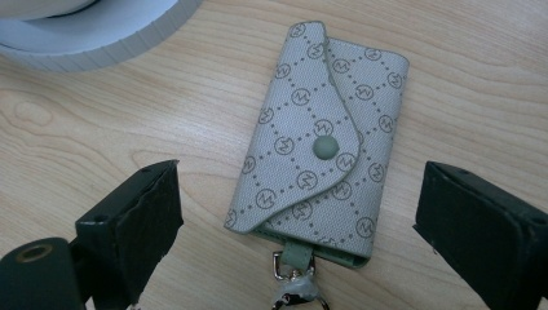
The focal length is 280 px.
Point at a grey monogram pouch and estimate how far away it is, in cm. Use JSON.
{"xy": [309, 191], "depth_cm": 11.4}
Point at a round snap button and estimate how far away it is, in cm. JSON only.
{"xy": [326, 145], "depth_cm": 11.8}
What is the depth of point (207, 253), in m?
0.14
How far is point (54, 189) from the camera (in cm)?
14.7
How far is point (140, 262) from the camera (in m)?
0.07
